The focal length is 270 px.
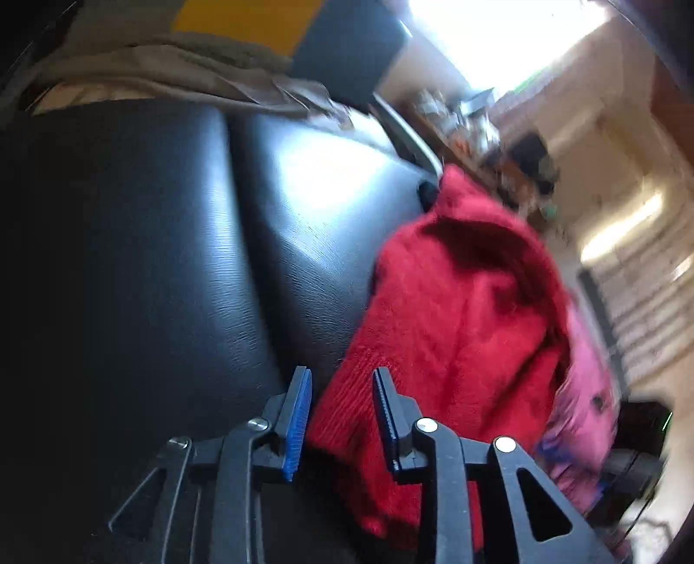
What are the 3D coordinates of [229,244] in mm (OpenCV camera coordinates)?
(-86, -45, 192)

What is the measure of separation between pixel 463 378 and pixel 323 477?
0.138m

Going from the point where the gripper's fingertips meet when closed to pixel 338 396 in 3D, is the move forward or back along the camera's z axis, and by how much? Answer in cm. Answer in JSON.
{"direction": "forward", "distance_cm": 2.5}

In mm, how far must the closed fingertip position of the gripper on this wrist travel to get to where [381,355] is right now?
56

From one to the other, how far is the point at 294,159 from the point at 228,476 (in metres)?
0.316

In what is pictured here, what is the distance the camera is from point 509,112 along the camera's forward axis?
44.19 inches

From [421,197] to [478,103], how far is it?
1427mm

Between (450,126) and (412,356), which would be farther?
(450,126)

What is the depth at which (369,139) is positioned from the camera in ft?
2.291

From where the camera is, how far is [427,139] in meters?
1.118

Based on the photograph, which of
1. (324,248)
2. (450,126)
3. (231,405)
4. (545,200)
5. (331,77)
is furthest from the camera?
(545,200)

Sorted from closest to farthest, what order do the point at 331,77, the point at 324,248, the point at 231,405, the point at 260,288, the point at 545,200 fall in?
the point at 231,405 < the point at 260,288 < the point at 324,248 < the point at 331,77 < the point at 545,200

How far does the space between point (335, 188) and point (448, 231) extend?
16.2cm

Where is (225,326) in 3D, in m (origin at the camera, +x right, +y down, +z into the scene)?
(-0.075, 0.016, 0.163)

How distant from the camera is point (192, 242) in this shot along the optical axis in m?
0.174

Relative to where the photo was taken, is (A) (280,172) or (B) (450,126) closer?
(A) (280,172)

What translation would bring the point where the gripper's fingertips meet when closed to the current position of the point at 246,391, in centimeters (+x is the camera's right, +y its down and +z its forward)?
(-5.7, 2.0, 2.1)

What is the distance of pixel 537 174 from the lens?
1925 millimetres

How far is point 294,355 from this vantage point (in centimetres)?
18.1

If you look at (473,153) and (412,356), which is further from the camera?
(473,153)

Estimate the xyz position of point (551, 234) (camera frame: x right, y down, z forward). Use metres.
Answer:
(2.385, -0.762, 2.247)

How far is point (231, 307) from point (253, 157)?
0.586 feet

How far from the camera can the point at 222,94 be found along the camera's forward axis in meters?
0.404

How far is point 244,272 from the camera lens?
0.189 m

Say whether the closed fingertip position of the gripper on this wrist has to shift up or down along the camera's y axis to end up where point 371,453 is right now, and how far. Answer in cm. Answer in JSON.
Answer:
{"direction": "down", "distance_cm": 5.7}

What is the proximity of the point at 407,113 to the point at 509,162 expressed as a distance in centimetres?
127.9

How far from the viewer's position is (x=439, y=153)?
109.9cm
